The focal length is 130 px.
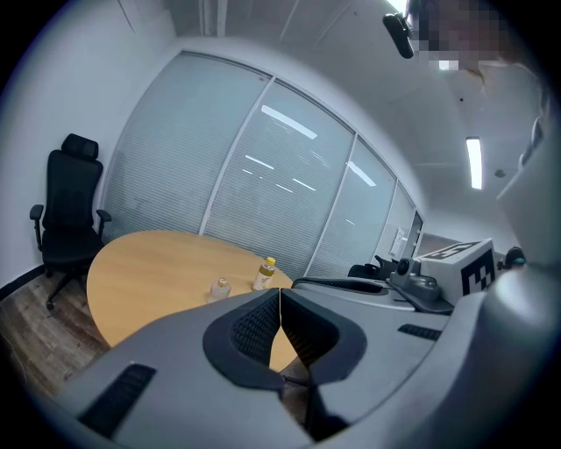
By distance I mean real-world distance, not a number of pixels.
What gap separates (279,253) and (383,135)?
7.317ft

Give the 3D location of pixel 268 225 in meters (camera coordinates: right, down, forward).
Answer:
(-0.101, 0.000, 1.156)

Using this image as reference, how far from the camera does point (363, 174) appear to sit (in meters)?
1.398

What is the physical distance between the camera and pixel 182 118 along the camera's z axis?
0.745 metres

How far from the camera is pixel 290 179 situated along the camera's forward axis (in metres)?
1.140

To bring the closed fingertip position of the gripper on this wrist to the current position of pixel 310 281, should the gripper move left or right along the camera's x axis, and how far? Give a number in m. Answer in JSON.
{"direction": "right", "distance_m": 0.022}

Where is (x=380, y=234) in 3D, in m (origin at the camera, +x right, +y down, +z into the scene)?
(1.524, 0.133, 1.722)

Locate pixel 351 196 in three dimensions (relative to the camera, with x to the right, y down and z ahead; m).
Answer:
(0.822, -0.333, 1.390)

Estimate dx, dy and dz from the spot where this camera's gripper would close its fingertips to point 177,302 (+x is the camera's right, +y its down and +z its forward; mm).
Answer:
(-322, 183, 200)

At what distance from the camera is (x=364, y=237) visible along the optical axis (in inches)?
62.61

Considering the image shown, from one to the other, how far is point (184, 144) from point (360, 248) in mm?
2213

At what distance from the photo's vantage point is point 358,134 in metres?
1.265

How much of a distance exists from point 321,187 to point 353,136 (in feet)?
2.664

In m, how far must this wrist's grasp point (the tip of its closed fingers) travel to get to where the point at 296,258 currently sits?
1.242

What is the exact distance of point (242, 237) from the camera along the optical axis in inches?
43.38

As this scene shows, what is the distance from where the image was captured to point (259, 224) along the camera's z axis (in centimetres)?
113.0

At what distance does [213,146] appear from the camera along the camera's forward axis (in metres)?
0.885

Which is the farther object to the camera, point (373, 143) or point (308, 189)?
point (373, 143)

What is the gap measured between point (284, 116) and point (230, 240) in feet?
4.003

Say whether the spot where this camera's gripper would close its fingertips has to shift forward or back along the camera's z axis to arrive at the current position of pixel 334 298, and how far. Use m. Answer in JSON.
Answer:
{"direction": "back", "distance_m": 0.017}

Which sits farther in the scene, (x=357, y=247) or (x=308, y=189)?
(x=357, y=247)

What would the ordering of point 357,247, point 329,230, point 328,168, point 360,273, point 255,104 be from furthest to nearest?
point 357,247 → point 329,230 → point 328,168 → point 255,104 → point 360,273

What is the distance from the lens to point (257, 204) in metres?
1.092

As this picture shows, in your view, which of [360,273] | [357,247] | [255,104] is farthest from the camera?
[357,247]

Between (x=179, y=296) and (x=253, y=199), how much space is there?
34.29 inches

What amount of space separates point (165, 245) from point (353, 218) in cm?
174.0

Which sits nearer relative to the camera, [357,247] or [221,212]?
[221,212]
